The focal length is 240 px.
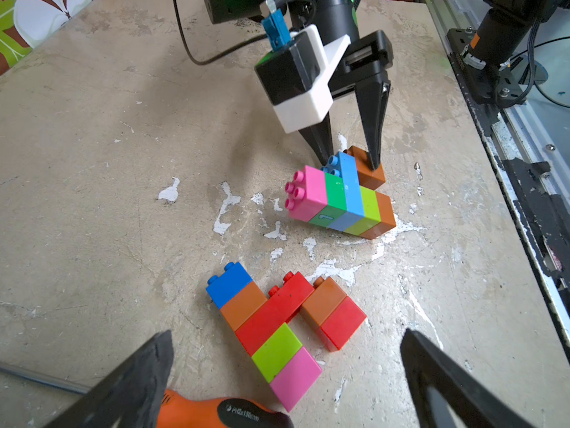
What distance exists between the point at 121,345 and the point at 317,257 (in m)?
0.176

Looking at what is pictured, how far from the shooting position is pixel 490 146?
31.1 centimetres

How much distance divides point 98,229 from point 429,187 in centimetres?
36.0

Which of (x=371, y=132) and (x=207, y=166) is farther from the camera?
(x=207, y=166)

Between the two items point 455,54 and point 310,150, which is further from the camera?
point 455,54

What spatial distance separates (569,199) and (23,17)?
85.5 cm

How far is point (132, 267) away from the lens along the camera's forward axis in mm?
226

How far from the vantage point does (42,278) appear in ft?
0.723

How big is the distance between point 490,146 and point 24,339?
525 millimetres

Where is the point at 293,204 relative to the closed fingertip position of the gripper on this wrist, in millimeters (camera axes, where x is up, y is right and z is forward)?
(56, 5, 101)

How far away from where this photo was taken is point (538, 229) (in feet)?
0.826

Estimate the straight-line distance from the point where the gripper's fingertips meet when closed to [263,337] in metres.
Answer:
0.083

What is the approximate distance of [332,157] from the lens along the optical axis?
0.227m

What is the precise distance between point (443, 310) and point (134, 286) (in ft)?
0.908

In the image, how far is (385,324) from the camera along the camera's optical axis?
20.5cm

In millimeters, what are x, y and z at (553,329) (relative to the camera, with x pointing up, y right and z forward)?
(-94, 234, 205)

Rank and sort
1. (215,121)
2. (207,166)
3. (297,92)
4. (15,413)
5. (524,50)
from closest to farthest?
(297,92), (15,413), (207,166), (215,121), (524,50)

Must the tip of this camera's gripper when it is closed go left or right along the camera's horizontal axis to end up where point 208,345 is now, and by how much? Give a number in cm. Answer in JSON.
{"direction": "left", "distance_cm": 6.3}

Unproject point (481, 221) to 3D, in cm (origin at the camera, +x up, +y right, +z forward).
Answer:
(-0.7, 21.3, 25.5)

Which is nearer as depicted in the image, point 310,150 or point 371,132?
point 371,132

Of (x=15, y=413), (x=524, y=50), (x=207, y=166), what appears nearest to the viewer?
(x=15, y=413)

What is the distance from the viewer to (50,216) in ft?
0.821

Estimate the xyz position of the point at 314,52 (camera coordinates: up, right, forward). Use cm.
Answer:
(9.6, 1.9, 15.1)

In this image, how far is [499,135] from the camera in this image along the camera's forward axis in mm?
321

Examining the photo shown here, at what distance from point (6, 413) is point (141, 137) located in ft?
0.852

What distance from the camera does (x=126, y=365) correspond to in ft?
0.246

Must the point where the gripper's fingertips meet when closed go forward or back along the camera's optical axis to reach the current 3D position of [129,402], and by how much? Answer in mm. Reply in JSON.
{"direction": "back", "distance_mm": 23}
